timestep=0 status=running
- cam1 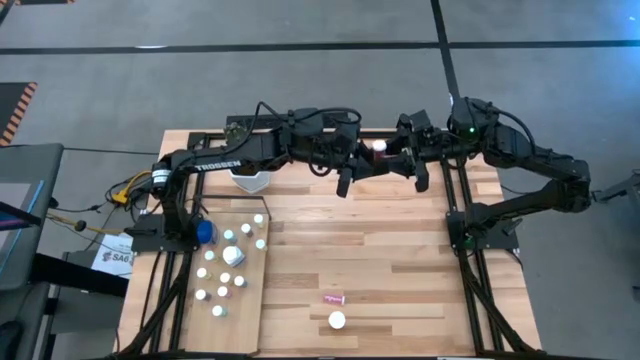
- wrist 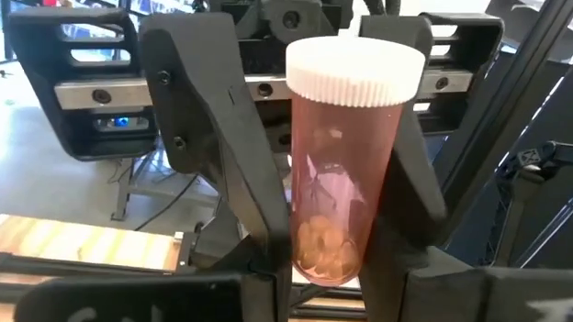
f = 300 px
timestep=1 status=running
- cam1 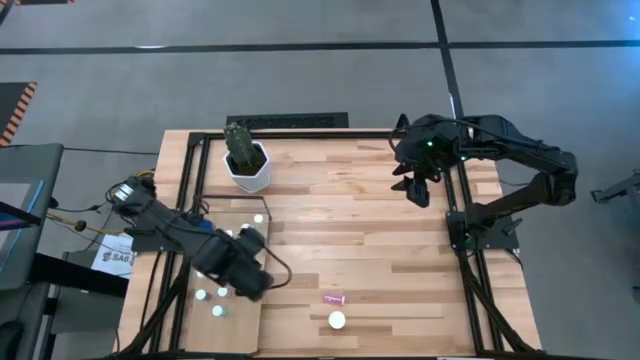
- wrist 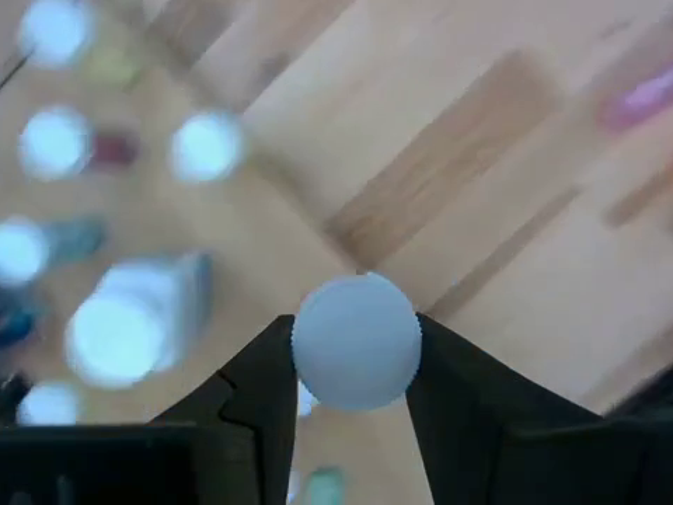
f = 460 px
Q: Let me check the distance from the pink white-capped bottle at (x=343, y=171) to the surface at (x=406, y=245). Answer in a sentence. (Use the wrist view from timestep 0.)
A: The vector from the pink white-capped bottle at (x=343, y=171) to the surface at (x=406, y=245) has a length of 25 millimetres.
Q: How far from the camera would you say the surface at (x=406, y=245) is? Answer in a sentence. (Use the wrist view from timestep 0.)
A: From the lens, the surface at (x=406, y=245) is about 70 millimetres away.
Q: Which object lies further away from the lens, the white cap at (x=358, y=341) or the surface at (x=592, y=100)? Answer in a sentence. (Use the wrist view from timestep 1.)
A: Comparing the surface at (x=592, y=100) and the white cap at (x=358, y=341), the more distant object is the surface at (x=592, y=100).
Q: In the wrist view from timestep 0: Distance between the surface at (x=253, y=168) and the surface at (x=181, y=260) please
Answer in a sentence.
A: In the real scene, the surface at (x=253, y=168) and the surface at (x=181, y=260) are separated by 587 millimetres, point to point.
